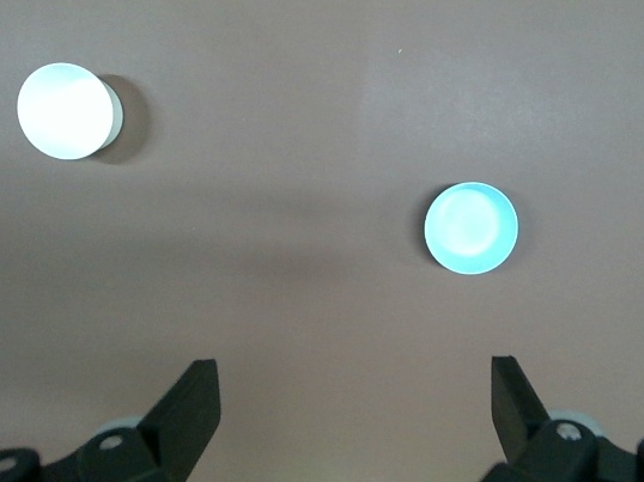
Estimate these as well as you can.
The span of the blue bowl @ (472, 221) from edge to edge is 12 centimetres.
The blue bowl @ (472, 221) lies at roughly 63 centimetres from the camera.
